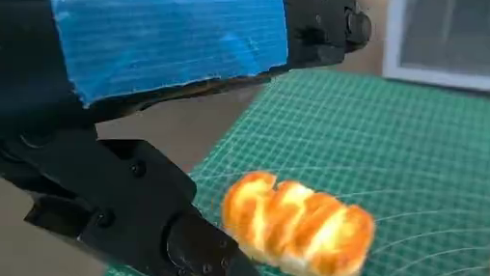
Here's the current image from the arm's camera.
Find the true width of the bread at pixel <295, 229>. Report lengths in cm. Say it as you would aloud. Six centimetres.
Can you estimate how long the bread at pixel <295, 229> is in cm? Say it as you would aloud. Eleven centimetres.
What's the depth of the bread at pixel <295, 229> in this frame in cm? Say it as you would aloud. Twenty-five centimetres.
